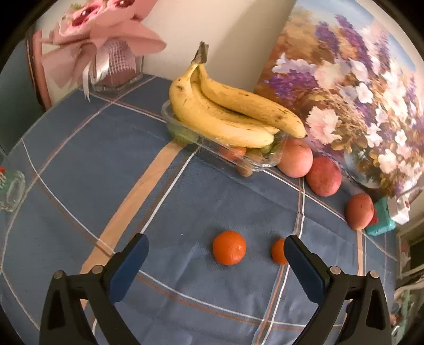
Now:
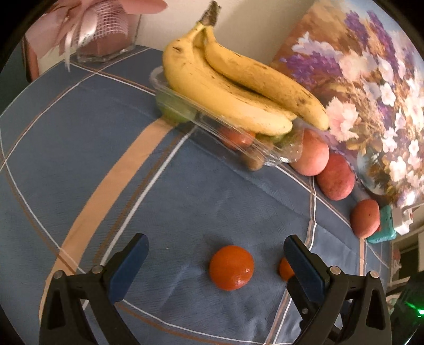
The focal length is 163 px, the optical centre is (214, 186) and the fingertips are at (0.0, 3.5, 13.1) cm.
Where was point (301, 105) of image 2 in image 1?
[279, 120]
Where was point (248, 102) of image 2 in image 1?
[235, 125]
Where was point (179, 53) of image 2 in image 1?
[181, 91]
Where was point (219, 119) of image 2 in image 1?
[214, 141]
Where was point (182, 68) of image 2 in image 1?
[184, 103]
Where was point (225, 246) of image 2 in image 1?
[223, 231]
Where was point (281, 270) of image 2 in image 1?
[273, 254]
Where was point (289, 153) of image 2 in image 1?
[270, 160]
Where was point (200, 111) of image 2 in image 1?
[200, 136]
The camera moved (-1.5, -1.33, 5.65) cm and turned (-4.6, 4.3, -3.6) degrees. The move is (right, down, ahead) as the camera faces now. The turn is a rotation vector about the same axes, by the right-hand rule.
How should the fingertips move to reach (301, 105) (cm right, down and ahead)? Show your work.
In image 1: (279, 120)
Lens distortion: too large to triangulate
Depth by eye ≈ 14.5 cm
Right of the camera ≈ 9.7 cm
Down from the camera ≈ -8.9 cm
From the fingertips = (right, down, depth) - fingertips = (9.7, -8.9, 14.5) - (0.0, 3.5, 13.1) = (9.7, -12.4, 1.4) cm
Would closing now pinch that exact spot? no
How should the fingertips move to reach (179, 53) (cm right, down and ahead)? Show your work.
In image 1: (181, 91)
Lens distortion: too large to triangulate
Depth by eye ≈ 12.3 cm
Right of the camera ≈ -3.6 cm
Down from the camera ≈ -13.6 cm
From the fingertips = (right, down, depth) - fingertips = (-3.6, -13.6, 12.3) - (0.0, 3.5, 13.1) = (-3.6, -17.1, -0.8) cm
Would closing now pinch that exact spot? no
